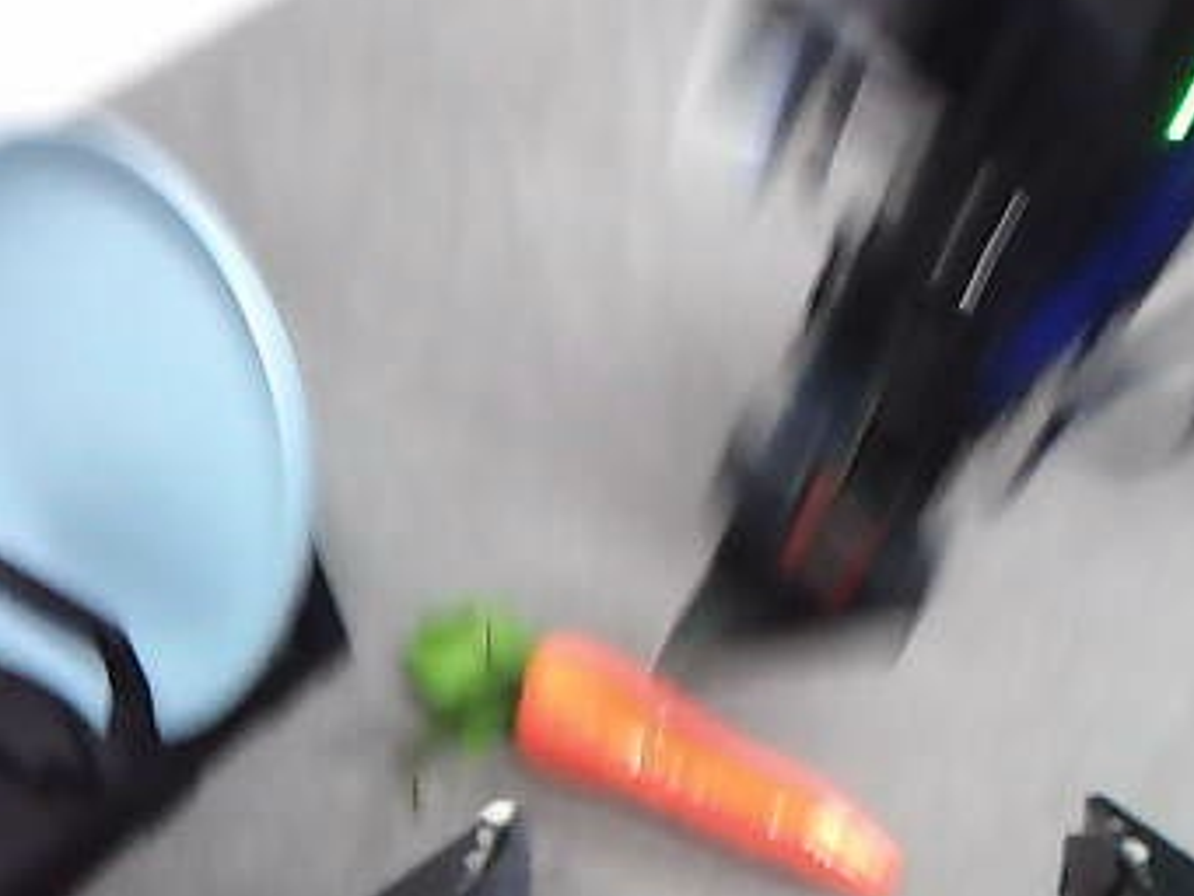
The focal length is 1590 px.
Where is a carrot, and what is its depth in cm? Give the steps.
Pixel: (604, 726)
Endpoints: (418, 634), (897, 866)
Span in pixels = sqrt((897 - 418)**2 + (866 - 634)**2) = 532 px
Real span ~ 18.0 cm
Distance = focal length * real span / span in pixels = 1590 * 18.0 / 532 = 53.8 cm
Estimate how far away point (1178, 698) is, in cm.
56.2
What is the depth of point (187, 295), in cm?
52.2
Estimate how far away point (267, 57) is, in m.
0.893
